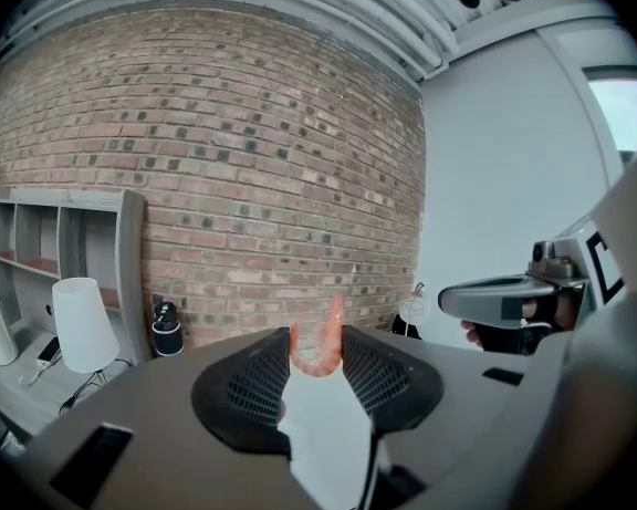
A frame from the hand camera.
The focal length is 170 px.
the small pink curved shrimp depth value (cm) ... 11
